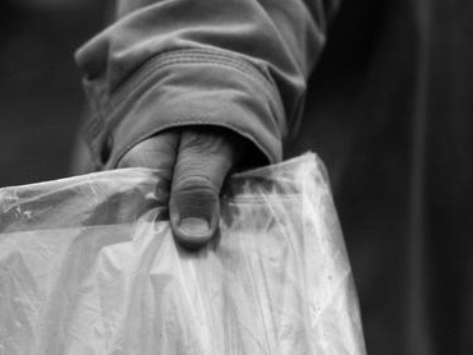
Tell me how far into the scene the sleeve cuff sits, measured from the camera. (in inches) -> Close to 39.9 inches.
